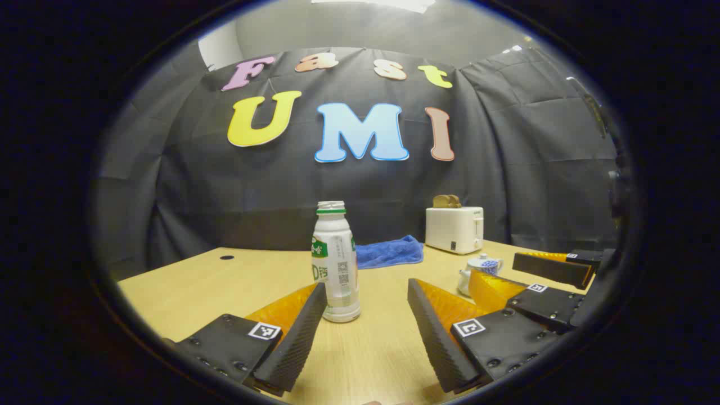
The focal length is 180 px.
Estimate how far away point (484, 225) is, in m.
0.705
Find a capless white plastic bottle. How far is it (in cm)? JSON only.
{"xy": [335, 261], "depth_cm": 20.9}
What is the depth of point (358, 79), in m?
0.662
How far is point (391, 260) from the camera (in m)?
0.485
